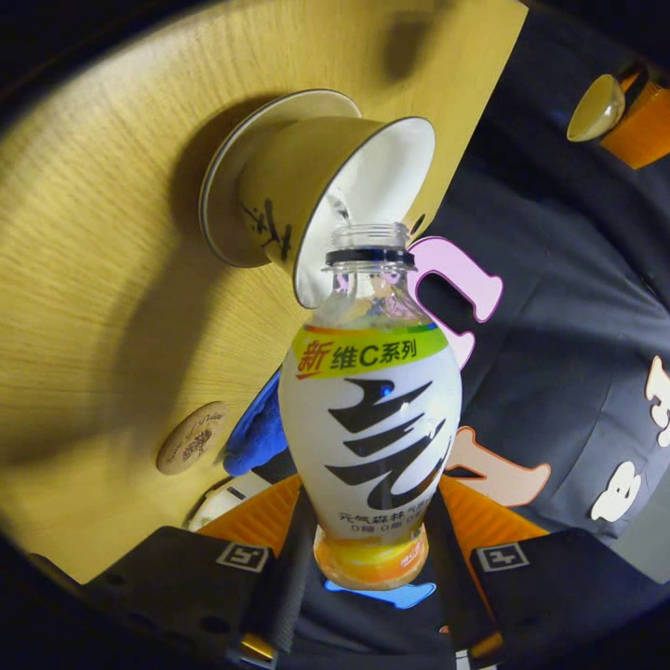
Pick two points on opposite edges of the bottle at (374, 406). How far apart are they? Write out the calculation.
Physical size ≈ 5.8 cm
Edge pixels: (280, 406), (461, 406)
Size in pixels = 461 - 280 = 181 px
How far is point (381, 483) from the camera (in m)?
0.086
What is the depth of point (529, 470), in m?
0.594
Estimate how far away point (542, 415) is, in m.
0.655
